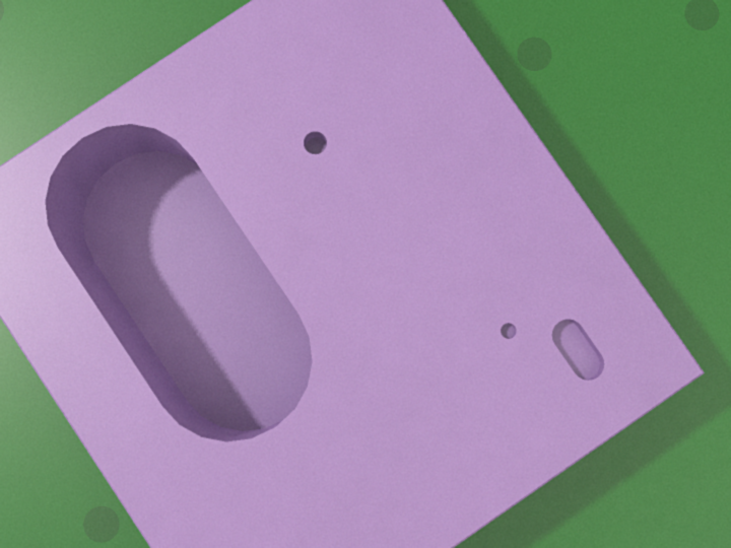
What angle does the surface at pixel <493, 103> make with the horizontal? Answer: 0°.
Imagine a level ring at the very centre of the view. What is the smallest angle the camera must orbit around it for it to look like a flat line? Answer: 86°.
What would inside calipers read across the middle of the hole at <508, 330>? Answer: 0.2 inches.
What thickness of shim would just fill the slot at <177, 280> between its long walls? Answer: 1.8 inches.
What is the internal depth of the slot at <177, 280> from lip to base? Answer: 1.5 inches.
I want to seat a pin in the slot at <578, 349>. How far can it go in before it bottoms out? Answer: 0.2 inches.
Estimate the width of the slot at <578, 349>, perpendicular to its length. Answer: 0.4 inches.
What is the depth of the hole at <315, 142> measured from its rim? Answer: 0.3 inches.
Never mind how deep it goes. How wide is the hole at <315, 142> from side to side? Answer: 0.3 inches.
